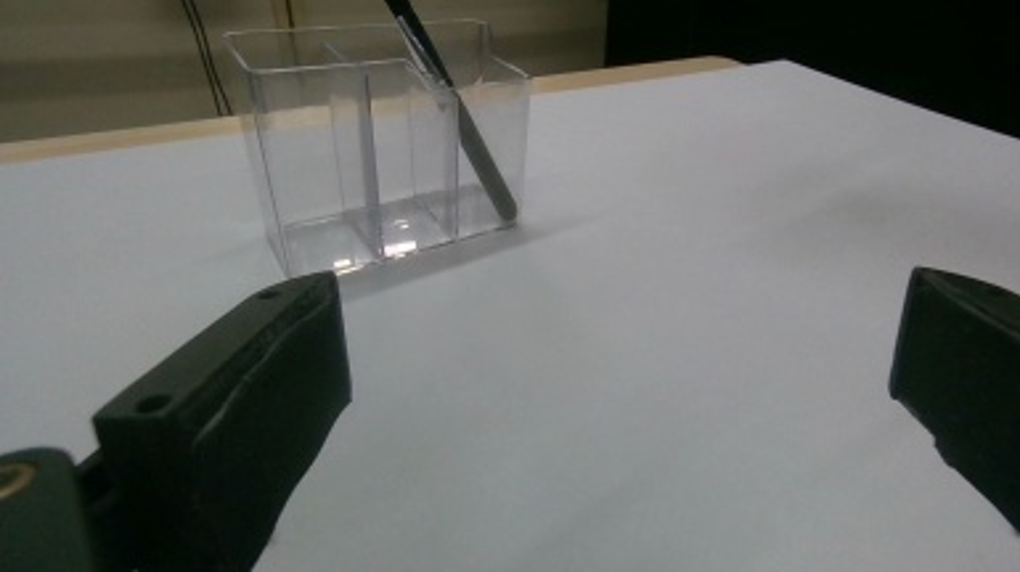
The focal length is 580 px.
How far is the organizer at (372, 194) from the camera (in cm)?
28.6
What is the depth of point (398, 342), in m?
0.24
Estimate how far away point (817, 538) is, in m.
0.19
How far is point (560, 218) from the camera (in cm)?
34.2
